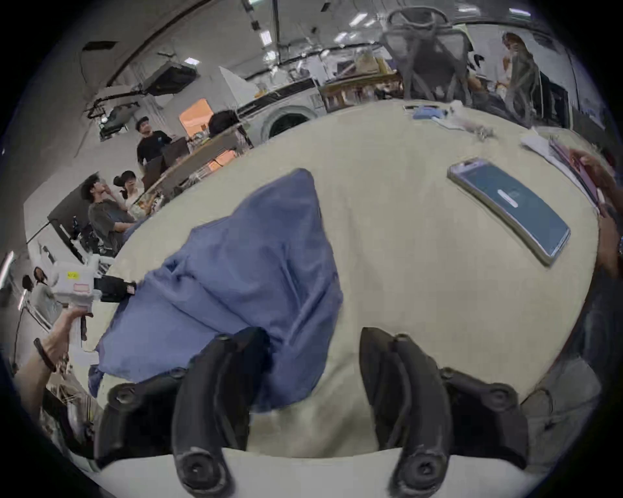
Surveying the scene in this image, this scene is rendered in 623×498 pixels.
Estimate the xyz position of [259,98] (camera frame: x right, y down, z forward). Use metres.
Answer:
(-0.354, -1.034, 0.956)

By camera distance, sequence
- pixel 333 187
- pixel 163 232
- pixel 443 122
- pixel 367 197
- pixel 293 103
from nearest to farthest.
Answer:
pixel 367 197
pixel 333 187
pixel 443 122
pixel 163 232
pixel 293 103

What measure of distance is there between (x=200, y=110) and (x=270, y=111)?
568.3cm

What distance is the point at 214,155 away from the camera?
1.106 m

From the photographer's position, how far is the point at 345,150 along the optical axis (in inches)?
12.04

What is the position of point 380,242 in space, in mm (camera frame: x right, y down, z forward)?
(55, -6, 142)

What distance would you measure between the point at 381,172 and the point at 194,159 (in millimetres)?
1279

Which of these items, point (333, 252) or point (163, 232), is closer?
point (333, 252)

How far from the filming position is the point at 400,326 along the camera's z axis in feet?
0.315

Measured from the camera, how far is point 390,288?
0.375 ft

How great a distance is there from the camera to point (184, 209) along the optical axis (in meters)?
0.511

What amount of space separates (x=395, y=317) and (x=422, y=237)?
0.069 meters

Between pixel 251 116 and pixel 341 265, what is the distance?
4.449 ft

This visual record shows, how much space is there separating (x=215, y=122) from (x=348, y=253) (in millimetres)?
1391

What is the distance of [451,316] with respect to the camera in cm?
8.5

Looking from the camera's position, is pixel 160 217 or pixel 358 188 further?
pixel 160 217

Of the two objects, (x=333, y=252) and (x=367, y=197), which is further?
(x=367, y=197)

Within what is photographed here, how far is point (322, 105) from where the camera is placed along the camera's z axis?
1.048m

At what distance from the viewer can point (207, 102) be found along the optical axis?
12.842 ft

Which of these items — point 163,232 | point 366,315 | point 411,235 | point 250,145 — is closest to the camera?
point 366,315

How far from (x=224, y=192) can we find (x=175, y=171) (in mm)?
1004

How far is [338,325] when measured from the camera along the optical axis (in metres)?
0.116

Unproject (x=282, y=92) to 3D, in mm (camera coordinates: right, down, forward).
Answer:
(-195, -1066, 947)
